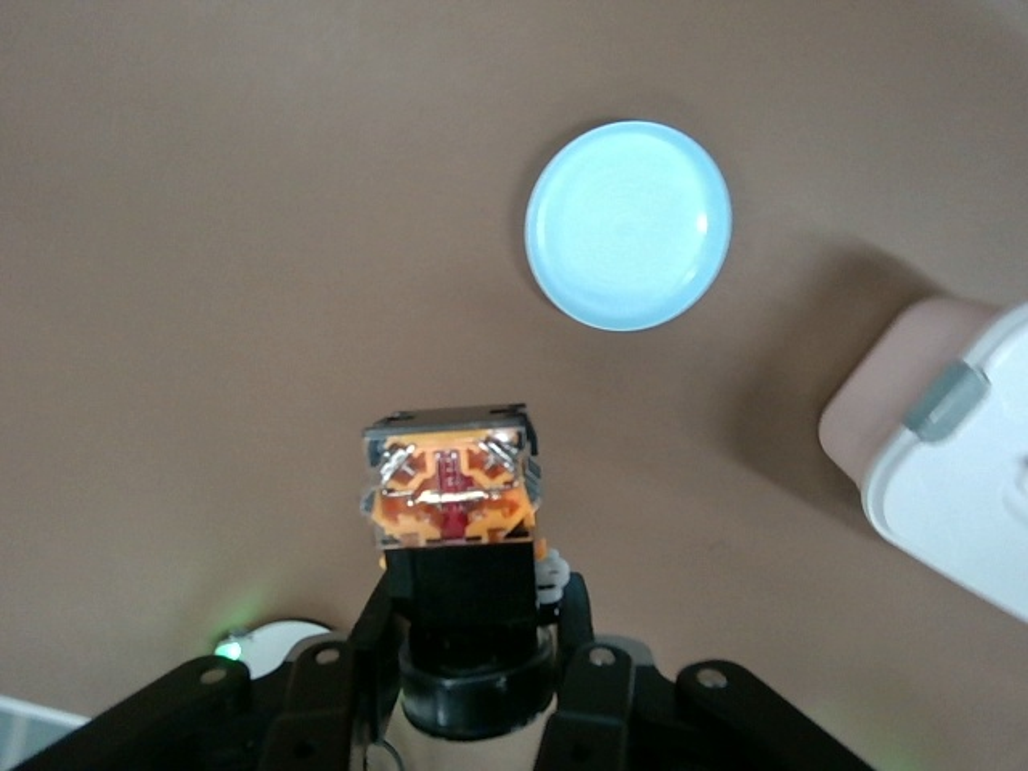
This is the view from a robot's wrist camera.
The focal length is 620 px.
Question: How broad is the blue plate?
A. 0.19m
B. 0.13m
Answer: A. 0.19m

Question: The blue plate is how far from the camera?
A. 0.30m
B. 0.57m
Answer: B. 0.57m

